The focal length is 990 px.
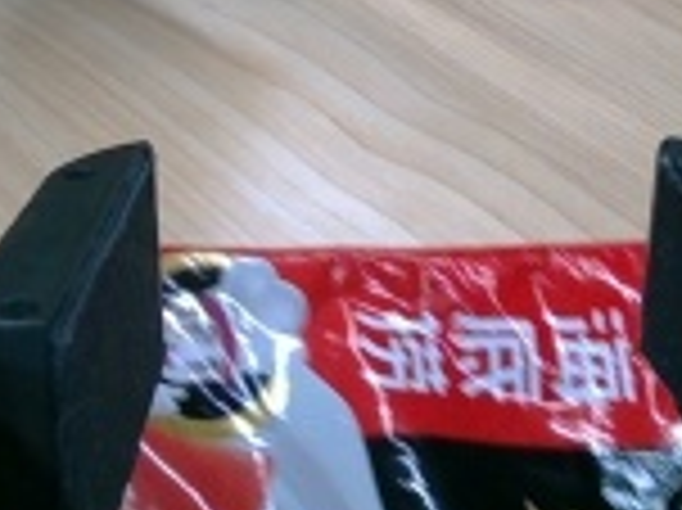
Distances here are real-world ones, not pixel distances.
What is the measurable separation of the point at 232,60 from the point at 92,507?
21.4cm

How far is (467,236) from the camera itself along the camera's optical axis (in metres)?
0.25

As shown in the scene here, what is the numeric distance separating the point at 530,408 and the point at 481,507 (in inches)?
0.95

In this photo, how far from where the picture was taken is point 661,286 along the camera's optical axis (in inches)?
3.87

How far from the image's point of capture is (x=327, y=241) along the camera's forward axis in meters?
0.25

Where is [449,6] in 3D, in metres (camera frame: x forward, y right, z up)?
(0.299, 0.034, 0.077)

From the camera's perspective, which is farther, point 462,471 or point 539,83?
point 539,83

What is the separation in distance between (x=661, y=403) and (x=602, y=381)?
0.01 m

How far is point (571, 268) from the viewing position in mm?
214

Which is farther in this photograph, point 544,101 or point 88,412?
point 544,101

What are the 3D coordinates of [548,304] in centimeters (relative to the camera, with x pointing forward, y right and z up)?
(21.0, 4.3, -1.0)

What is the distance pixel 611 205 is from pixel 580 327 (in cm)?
6.5

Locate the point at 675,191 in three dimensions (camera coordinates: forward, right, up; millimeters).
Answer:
(94, 32, 6)

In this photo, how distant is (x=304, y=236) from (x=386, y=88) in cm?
5.8

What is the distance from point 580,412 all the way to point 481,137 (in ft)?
0.31

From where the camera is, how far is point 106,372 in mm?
81

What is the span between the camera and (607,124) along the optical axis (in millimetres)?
278

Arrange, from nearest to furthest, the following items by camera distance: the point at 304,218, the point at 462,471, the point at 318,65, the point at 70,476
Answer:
1. the point at 70,476
2. the point at 462,471
3. the point at 304,218
4. the point at 318,65

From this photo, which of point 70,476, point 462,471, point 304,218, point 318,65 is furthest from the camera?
point 318,65

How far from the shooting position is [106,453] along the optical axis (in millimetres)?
82

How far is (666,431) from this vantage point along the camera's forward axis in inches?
7.89

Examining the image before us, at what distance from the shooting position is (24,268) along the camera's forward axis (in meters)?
0.08

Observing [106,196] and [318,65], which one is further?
[318,65]
